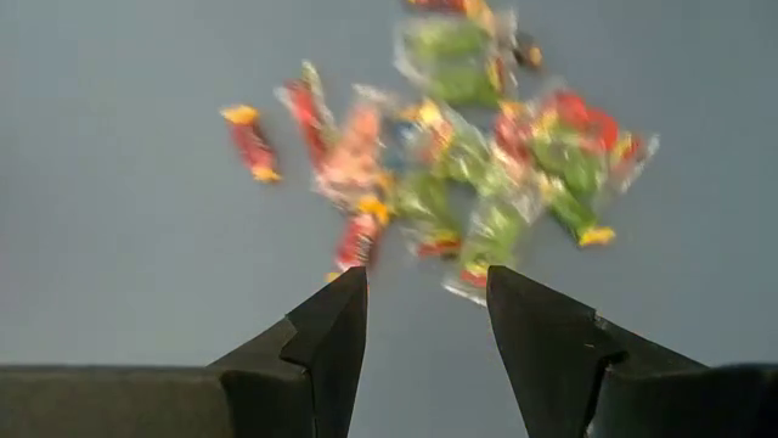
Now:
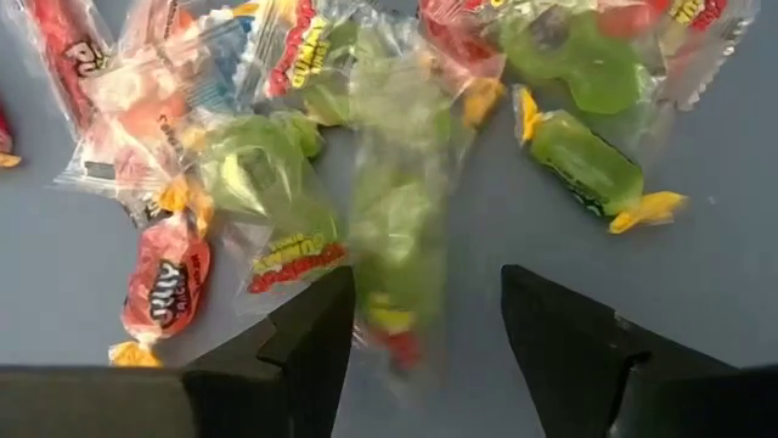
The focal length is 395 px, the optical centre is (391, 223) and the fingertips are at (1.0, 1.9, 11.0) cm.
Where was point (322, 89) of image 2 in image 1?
[448, 162]
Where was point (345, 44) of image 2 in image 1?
[461, 143]
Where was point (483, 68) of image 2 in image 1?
[525, 162]
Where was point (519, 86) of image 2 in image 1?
[542, 172]
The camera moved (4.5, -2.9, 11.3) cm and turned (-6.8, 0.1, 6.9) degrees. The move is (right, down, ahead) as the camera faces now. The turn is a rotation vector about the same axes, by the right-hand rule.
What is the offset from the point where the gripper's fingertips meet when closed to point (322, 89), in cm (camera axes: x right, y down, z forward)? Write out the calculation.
In image 1: (448, 162)
Lens distortion: small
Without the rotation = (448, 162) rotated by (6.8, -0.1, -6.9) degrees = (438, 106)
Disparity in x = 438 - 322 = 116 px
Pixels from centre = 438 - 391 = 47 px
Depth = (focal length * move right - pixels from centre * move ahead) / disparity = (395 * 4.5 - 47 * 11.3) / 116 = (1777.5 - 531.1) / 116 = 1246.4 / 116 = 10.7 cm
Right of the camera = (x - centre x) * depth / focal length = (322 - 391) * 10.7 / 395 = -1.9 cm
Down from the camera = (y - centre y) * depth / focal length = (89 - 223) * 10.7 / 395 = -3.6 cm
Offset = (right, down, depth) - fingertips = (-1.9, -3.6, 10.7) - (1.0, 1.9, 11.0) = (-2.9, -5.5, -0.3) cm
Between the fingers? no
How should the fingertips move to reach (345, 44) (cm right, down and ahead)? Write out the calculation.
In image 1: (461, 143)
Lens distortion: small
Without the rotation = (461, 143) rotated by (6.8, -0.1, -6.9) degrees = (449, 85)
Disparity in x = 449 - 345 = 104 px
Pixels from centre = 449 - 391 = 58 px
Depth = (focal length * move right - pixels from centre * move ahead) / disparity = (395 * 4.5 - 58 * 11.3) / 104 = (1777.5 - 655.4) / 104 = 1122.1 / 104 = 10.8 cm
Right of the camera = (x - centre x) * depth / focal length = (345 - 391) * 10.8 / 395 = -1.3 cm
Down from the camera = (y - centre y) * depth / focal length = (44 - 223) * 10.8 / 395 = -4.9 cm
Offset = (right, down, depth) - fingertips = (-1.3, -4.9, 10.8) - (1.0, 1.9, 11.0) = (-2.3, -6.8, -0.2) cm
Between the fingers? no
